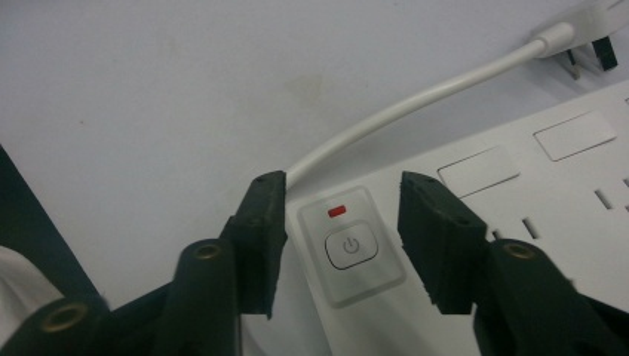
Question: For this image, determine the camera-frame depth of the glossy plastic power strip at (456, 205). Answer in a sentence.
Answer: The camera is 7.8 centimeters from the glossy plastic power strip at (456, 205).

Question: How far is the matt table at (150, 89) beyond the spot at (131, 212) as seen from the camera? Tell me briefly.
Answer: Around 2.5 centimeters deeper.

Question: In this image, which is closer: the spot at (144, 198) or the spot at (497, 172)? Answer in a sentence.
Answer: That's the spot at (497, 172).

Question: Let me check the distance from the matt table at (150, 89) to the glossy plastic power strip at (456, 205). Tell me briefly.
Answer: roughly 17.1 centimeters

